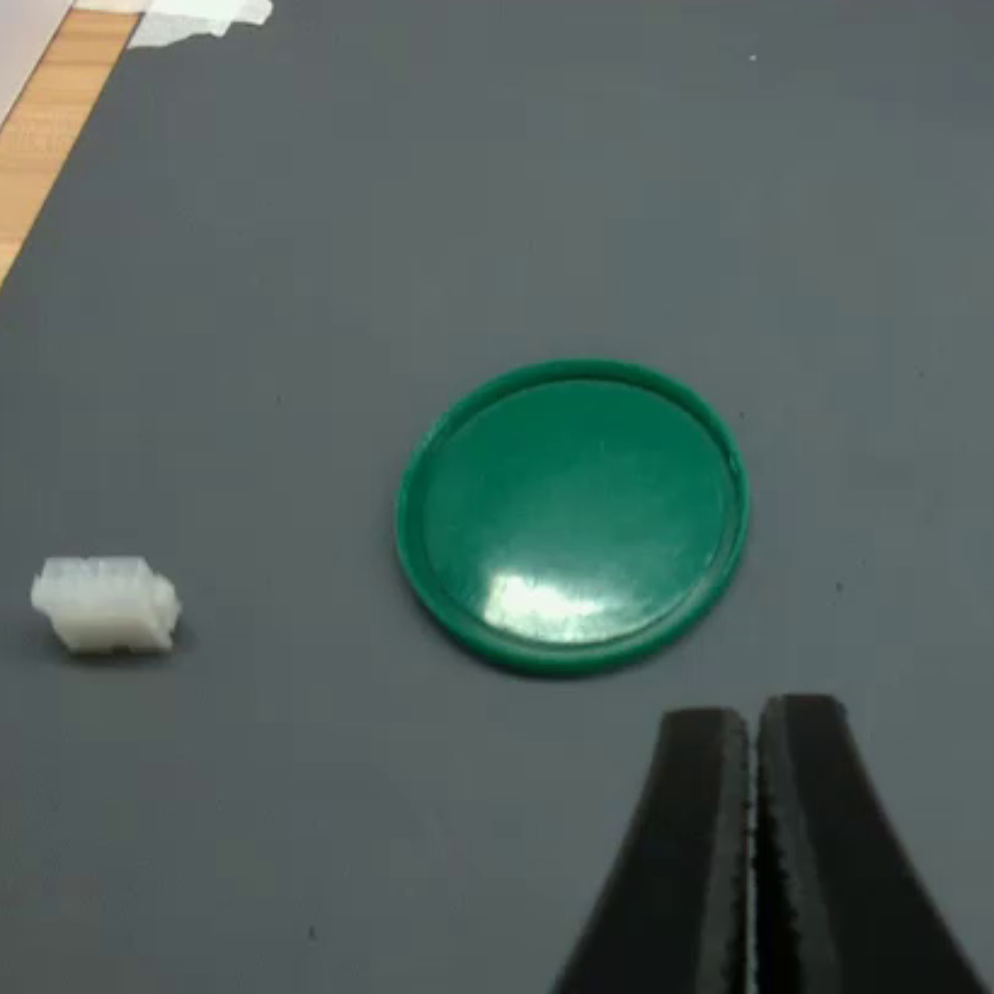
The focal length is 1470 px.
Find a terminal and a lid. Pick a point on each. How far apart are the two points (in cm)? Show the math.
Terminal: at (103, 604), depth ≈ 33.3 cm
Lid: at (573, 517), depth ≈ 35.8 cm
Gap across the image ≈ 10.5 cm
Depth gap = 35.8 − 33.3 = 2.5 cm
Total distance = √(gap across the image² + depth gap²) = √(10.5² + 2.5²) = 10.8 cm
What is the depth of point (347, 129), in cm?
44.8
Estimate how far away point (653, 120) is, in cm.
44.1
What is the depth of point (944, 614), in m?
0.339
